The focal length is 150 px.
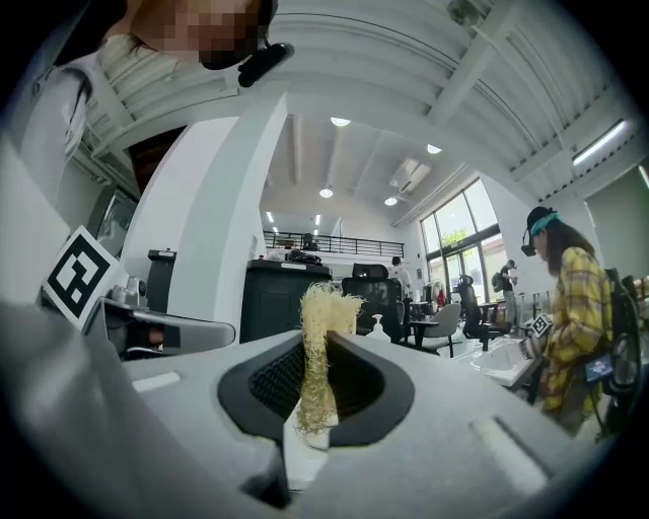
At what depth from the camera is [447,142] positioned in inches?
126.67

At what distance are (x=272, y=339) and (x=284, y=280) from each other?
0.751m

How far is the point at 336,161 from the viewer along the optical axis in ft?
16.866

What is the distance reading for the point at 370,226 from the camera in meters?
7.020

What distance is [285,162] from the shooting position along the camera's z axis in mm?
5392

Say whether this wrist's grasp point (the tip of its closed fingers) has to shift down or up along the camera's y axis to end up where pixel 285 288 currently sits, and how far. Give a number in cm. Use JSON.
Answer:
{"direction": "down", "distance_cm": 12.4}

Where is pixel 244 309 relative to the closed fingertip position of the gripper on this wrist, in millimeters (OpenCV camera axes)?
(-401, 233, 627)

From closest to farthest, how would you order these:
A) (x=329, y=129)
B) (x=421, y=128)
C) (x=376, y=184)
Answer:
1. (x=421, y=128)
2. (x=329, y=129)
3. (x=376, y=184)

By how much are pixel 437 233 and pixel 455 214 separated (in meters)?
1.089

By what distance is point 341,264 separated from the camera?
21.815 ft

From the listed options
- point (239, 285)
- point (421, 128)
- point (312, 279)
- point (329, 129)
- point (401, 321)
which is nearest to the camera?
point (239, 285)

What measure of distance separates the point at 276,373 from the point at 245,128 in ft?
3.551

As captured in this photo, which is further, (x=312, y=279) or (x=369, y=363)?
(x=312, y=279)

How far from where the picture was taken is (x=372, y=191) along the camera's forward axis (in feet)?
20.415

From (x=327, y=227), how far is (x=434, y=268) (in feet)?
16.430

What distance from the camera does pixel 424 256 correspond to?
5.836 metres

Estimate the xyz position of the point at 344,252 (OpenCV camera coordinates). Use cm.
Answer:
(100.4, -13.1, 686.5)

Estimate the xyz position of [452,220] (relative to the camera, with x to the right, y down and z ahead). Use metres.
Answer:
(4.866, -1.317, 4.597)

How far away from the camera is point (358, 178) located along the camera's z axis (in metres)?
5.738

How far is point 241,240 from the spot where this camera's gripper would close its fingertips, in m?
0.649

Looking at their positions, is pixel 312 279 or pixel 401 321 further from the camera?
pixel 401 321

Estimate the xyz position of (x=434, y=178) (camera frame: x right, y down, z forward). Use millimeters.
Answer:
(4082, -2796, 4467)

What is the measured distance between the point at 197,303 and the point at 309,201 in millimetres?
6602

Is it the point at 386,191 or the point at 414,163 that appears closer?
the point at 414,163

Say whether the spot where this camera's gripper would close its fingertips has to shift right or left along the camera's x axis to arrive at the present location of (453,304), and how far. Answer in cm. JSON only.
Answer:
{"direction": "right", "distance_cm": 109.6}

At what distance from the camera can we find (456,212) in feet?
14.400

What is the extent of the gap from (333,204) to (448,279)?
5626mm
